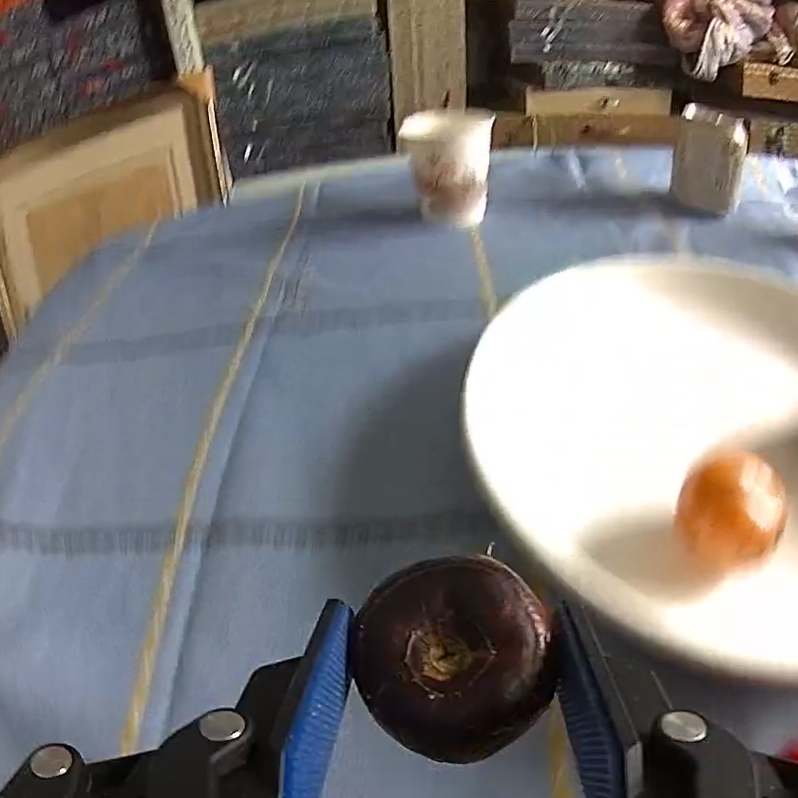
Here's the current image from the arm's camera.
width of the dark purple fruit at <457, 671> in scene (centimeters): 4.0
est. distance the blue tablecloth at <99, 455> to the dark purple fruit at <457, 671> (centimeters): 27.3
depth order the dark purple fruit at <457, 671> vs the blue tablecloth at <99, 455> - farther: blue tablecloth
